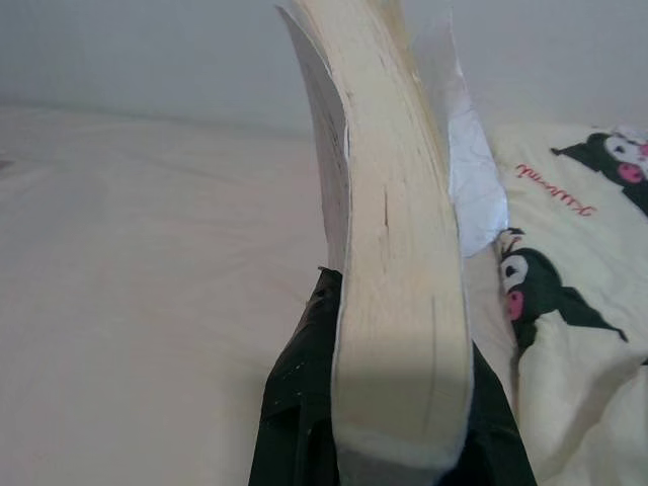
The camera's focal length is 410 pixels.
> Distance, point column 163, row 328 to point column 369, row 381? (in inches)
About 20.3 inches
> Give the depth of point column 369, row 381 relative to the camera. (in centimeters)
About 6.1 centimeters
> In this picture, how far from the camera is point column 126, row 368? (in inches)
About 18.7 inches
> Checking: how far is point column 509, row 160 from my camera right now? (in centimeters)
About 73.9 centimeters
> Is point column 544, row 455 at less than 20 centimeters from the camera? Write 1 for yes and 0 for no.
0
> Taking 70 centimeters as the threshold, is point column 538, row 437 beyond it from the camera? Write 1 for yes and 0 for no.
0
